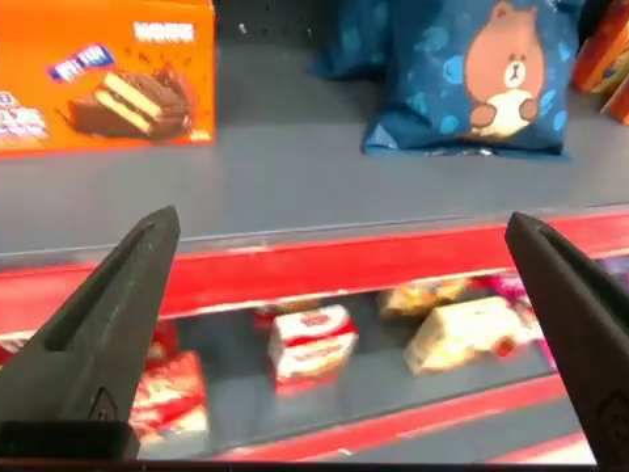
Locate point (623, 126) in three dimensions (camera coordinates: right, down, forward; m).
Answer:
(0.358, -0.127, 0.490)

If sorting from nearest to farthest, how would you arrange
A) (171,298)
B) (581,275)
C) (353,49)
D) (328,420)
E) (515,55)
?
(581,275)
(171,298)
(515,55)
(353,49)
(328,420)

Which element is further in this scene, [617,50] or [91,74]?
[617,50]

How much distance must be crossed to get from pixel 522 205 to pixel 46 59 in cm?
36.0

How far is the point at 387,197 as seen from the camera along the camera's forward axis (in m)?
0.335

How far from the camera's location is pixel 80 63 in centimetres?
27.4

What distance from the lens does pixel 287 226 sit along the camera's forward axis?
0.979 ft

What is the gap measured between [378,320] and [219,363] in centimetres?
28.2

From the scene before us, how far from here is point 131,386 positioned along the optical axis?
3.61 inches

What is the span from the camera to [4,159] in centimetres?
29.5

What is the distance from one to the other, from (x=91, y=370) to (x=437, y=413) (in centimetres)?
72.1

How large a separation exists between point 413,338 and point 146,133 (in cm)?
58.2

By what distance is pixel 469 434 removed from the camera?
71.6cm

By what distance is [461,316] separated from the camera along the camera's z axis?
24.92 inches

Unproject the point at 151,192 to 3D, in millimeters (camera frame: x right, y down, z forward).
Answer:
(-114, -31, 301)

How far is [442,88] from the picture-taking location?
0.340 m

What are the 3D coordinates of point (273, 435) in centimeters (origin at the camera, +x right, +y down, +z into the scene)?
(-5.7, 28.2, 60.5)

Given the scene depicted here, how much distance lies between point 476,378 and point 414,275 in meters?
0.501

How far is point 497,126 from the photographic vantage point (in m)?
0.363

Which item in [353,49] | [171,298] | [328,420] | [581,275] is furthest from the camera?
[328,420]

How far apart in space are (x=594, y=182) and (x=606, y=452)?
38.7cm

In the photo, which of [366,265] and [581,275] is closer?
[581,275]

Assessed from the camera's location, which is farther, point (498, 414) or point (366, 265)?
point (498, 414)
